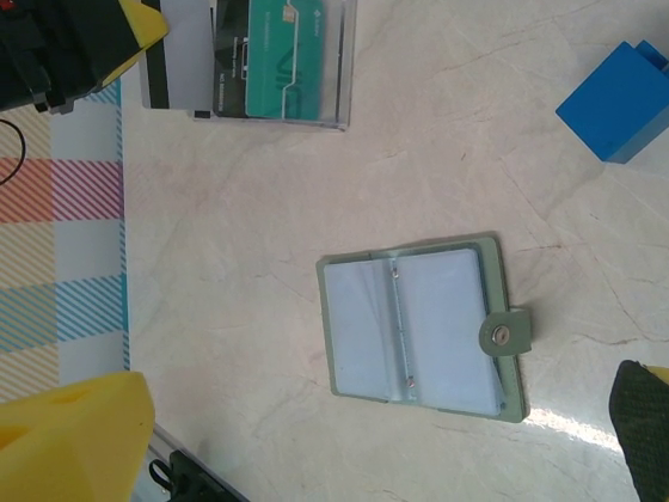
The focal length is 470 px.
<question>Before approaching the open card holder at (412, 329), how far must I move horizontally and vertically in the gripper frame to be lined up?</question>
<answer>Shift 2.0 centimetres right and 12.2 centimetres down.</answer>
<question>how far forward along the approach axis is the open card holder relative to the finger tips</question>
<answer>The open card holder is 16.6 centimetres ahead.</answer>
